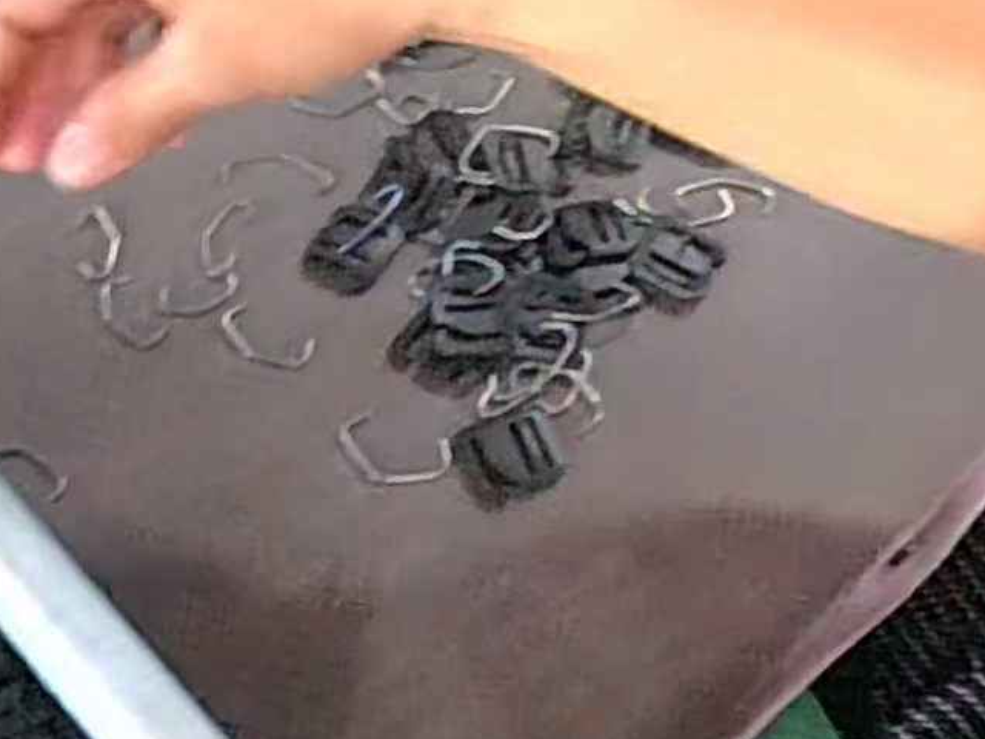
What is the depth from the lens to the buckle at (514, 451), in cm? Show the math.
Edges: (459, 474), (556, 441)
Actual size across the line of sight ~ 3.6 cm
Size in pixels = sqrt((556 - 459)**2 + (474 - 441)**2) = 102 px
Focal length ~ 1170 px
Distance from the camera = focal length * actual size / size in pixels = 1170 * 3.6 / 102 = 41.3 cm
